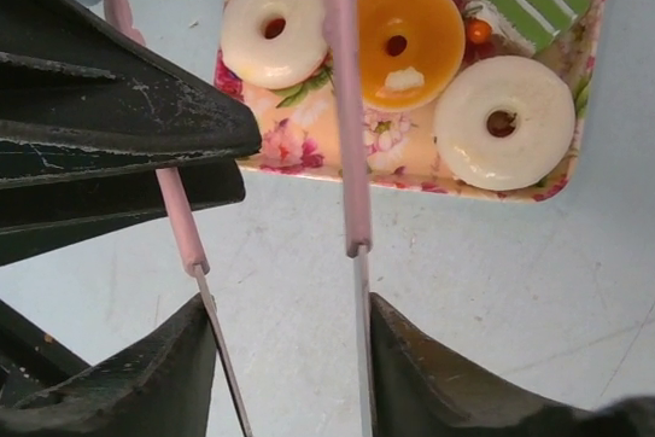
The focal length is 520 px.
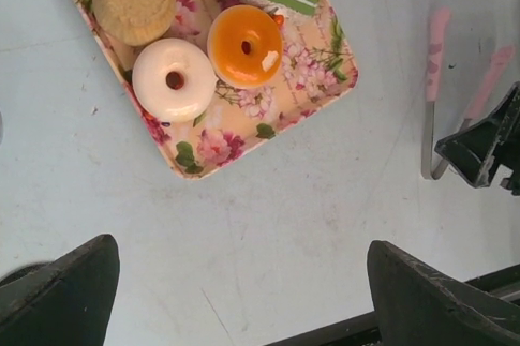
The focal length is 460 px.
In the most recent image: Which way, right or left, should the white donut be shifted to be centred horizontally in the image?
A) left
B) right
B
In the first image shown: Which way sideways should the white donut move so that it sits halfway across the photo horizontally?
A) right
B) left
B
